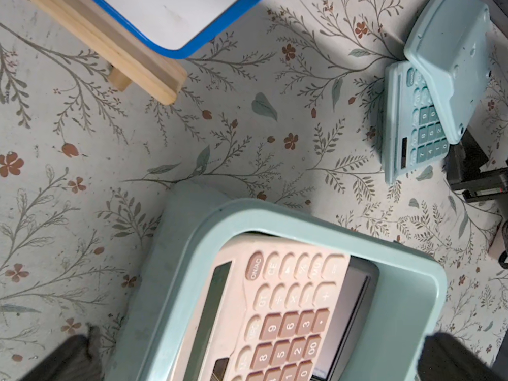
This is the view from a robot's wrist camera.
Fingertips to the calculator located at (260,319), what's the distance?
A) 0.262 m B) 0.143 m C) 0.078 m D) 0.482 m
B
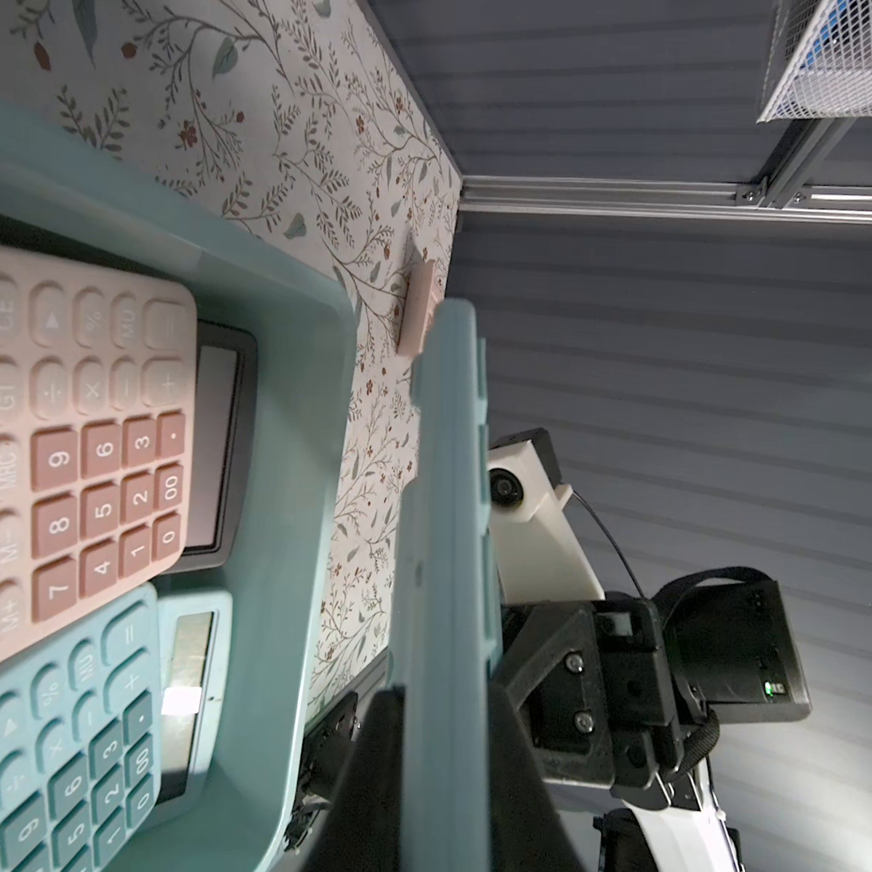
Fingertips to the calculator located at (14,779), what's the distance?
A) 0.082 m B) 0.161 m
B
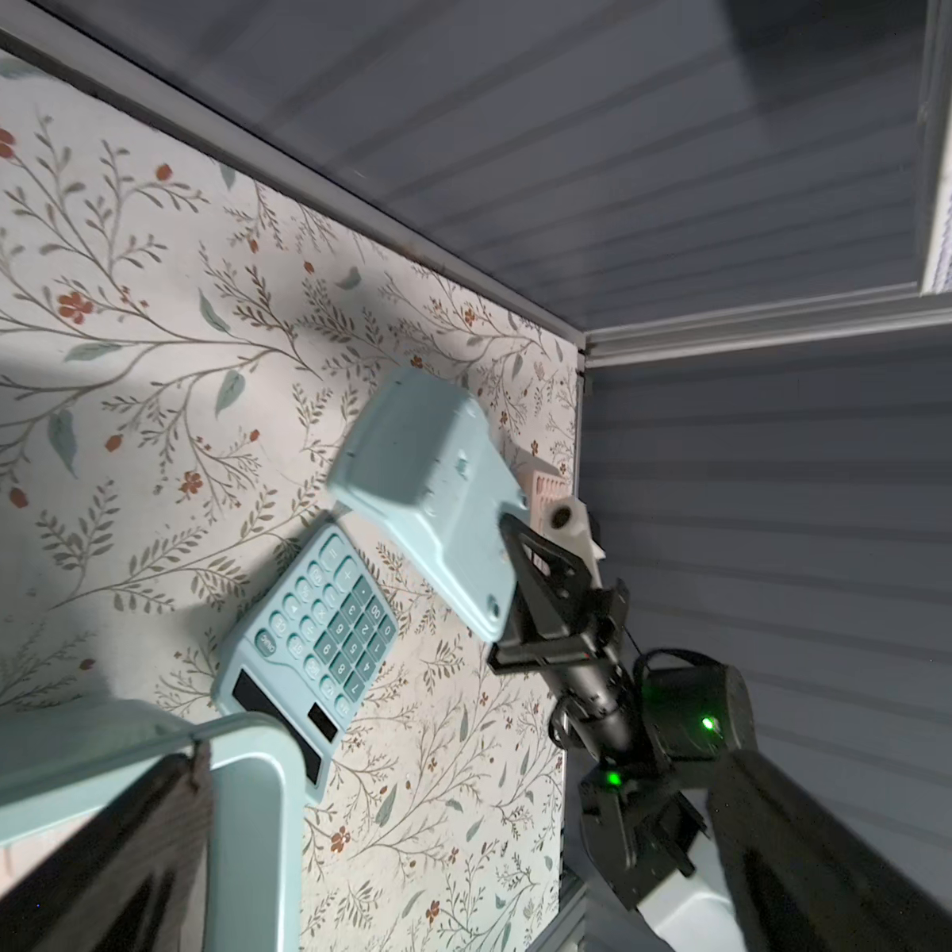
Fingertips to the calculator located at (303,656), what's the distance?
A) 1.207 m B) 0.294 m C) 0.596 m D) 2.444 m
B
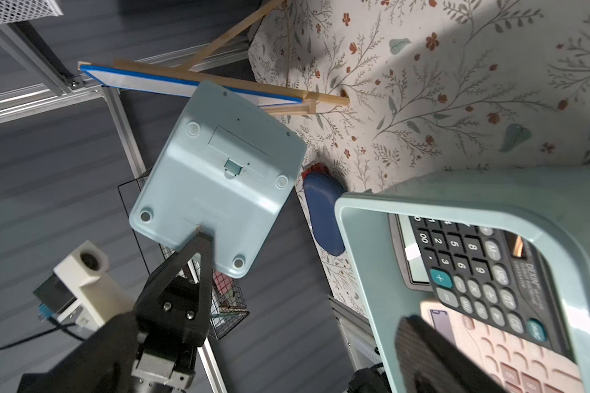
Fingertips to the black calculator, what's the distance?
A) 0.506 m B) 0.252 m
B
